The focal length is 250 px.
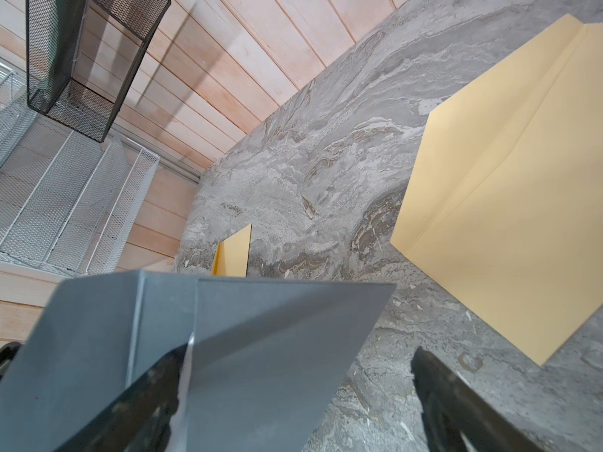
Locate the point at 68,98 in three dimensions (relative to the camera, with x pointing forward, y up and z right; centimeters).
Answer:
(63.0, 30.1, -59.0)

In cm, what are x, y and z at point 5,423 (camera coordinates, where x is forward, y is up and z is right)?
(7.6, -5.6, -8.9)

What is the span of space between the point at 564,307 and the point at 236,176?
590mm

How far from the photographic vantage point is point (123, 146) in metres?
0.691

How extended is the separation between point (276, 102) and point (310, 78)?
0.112 m

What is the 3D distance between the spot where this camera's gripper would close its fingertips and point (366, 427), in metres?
0.167

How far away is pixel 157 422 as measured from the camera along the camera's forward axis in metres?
0.081

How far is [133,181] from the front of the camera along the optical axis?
686 millimetres

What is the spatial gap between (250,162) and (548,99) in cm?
51.0

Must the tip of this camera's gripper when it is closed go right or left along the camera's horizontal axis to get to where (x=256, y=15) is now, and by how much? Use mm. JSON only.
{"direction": "left", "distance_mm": 82}

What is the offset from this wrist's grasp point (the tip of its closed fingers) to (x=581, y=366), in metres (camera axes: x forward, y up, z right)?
(0.050, -0.025, 0.160)

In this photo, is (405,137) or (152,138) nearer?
(405,137)

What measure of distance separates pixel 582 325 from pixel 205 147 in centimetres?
81.3

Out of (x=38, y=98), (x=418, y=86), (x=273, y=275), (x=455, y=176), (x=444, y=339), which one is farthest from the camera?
(x=38, y=98)

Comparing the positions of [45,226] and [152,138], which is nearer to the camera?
[45,226]

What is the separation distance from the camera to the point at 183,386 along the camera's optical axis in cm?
9.4

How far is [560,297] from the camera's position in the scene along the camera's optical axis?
16.0cm

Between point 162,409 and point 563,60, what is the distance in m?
0.340

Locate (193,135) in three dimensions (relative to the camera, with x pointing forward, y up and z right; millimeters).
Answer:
(732, 247, -315)

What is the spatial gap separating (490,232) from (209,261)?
504mm

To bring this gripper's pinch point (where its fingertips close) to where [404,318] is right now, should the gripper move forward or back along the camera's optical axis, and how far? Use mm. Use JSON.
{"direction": "forward", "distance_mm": 127}

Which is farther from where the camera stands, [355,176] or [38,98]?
[38,98]

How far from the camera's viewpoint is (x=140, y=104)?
0.669 m

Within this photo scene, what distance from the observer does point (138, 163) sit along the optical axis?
2.325 feet

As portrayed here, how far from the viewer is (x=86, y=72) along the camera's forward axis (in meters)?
0.620

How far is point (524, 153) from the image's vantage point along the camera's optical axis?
0.201 m

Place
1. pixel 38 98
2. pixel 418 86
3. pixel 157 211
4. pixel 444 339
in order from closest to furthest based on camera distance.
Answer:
pixel 444 339 < pixel 418 86 < pixel 38 98 < pixel 157 211
